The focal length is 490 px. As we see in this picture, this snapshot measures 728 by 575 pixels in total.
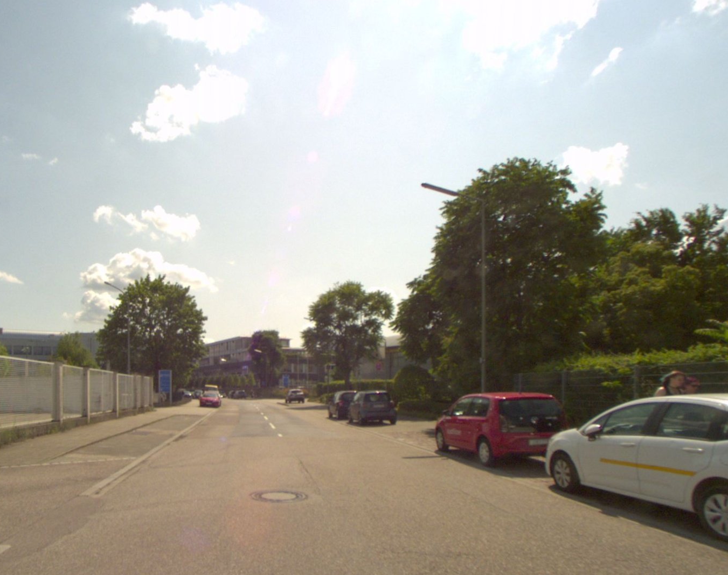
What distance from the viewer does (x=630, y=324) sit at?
22530 mm

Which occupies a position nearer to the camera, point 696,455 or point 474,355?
point 696,455

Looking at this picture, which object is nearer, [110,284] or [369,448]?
[369,448]

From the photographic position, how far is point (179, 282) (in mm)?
47480

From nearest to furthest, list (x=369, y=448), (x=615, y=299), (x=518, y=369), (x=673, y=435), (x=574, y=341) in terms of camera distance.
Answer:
(x=673, y=435)
(x=369, y=448)
(x=518, y=369)
(x=574, y=341)
(x=615, y=299)

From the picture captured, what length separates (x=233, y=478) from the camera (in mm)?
8511

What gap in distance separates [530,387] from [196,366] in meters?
32.4

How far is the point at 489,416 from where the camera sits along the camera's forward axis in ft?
34.5

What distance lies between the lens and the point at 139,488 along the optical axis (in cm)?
739

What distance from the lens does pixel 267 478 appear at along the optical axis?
28.3 feet

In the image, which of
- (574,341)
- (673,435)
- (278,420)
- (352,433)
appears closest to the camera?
(673,435)

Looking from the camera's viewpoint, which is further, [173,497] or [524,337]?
[524,337]

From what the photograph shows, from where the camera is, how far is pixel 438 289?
2486 cm

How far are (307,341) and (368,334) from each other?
5.94 metres

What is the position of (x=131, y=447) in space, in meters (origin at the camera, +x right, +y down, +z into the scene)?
(-6.69, 4.49, 12.65)

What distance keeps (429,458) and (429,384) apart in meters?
19.1

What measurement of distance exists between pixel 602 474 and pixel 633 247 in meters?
24.0

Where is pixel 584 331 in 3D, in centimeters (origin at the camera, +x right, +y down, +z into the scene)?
(830, 199, 2227)

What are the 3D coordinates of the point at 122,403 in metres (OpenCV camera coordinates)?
(-12.12, 5.57, 22.27)

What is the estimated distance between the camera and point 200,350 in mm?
45945

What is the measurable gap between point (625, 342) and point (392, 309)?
102 feet

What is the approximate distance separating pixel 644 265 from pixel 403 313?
1142 cm

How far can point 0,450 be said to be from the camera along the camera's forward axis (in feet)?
32.4
